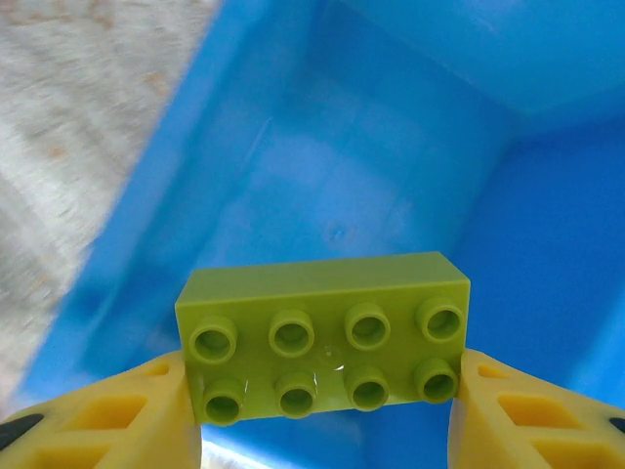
how long the lime green brick is? Use cm. A rough figure will do. close to 6 cm
How wide is the lime green brick, so I know how far to open the claw? Use cm. A rough figure will do. Approximately 3 cm.
Where along the depth axis is the bright blue plastic bin, counting from the camera? Use cm. A rough figure will do. Depth: 21 cm.
How far is the lime green brick from me, looking through this camera? Use cm. A rough figure will do. 8 cm from the camera.
